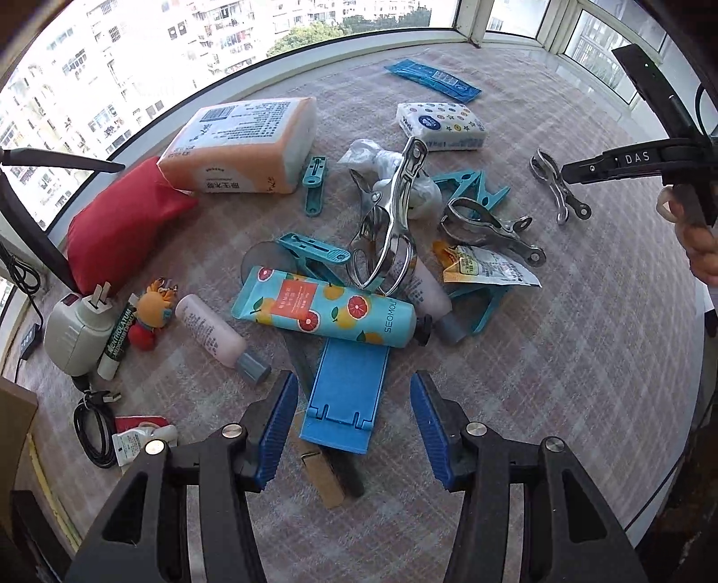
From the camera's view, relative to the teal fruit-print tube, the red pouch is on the left.
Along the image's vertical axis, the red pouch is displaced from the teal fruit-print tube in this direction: up.
